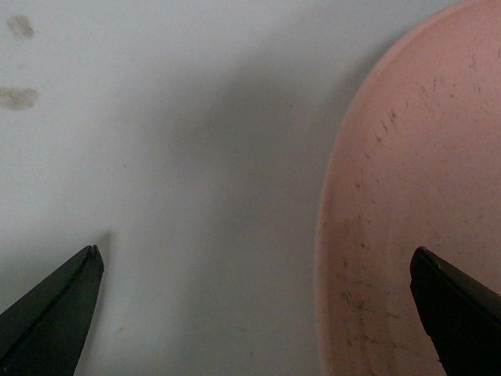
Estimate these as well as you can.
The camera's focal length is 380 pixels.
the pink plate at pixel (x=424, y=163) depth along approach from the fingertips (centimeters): 3.6
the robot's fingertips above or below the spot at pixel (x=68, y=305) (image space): above
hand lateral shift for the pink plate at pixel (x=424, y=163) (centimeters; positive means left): -6.4
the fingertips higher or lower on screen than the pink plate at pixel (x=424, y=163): lower
